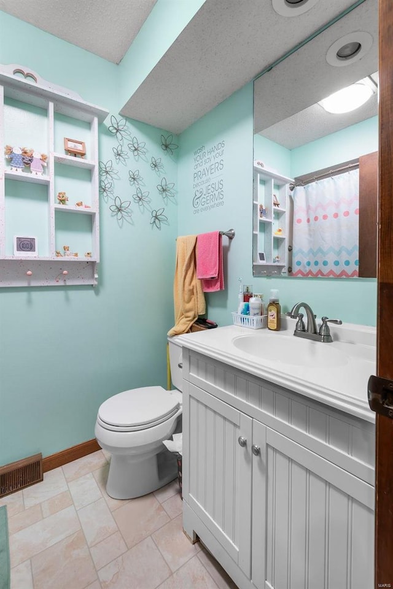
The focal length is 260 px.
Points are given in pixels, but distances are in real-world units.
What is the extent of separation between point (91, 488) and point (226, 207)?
1769 mm

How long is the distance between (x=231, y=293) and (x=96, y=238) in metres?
0.89

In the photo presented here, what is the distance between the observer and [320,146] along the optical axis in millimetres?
1128

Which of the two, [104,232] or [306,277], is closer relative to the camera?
[306,277]

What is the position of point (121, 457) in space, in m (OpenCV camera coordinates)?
(-0.39, 0.86, 1.38)

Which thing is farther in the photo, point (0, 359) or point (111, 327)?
point (111, 327)

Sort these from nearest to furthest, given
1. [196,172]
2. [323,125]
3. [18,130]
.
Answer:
1. [323,125]
2. [18,130]
3. [196,172]

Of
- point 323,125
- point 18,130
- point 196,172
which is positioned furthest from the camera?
point 196,172

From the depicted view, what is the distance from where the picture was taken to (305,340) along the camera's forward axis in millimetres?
1087

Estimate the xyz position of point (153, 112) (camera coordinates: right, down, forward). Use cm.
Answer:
(-28, -119, 171)

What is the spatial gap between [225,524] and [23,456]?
1217 millimetres

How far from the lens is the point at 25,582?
3.28ft

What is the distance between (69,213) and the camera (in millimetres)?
1579

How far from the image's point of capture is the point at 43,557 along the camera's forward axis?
1.09 m

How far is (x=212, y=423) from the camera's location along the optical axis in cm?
100

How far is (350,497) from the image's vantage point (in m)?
0.60

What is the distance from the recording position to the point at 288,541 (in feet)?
2.41

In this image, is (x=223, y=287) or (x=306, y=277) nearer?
(x=306, y=277)

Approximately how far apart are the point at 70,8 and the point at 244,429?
6.93 ft

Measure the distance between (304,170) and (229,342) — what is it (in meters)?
0.84

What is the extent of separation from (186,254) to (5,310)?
3.53 ft

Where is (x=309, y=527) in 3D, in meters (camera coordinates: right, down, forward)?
(0.29, 0.60, 0.68)

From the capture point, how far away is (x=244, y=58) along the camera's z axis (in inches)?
49.5
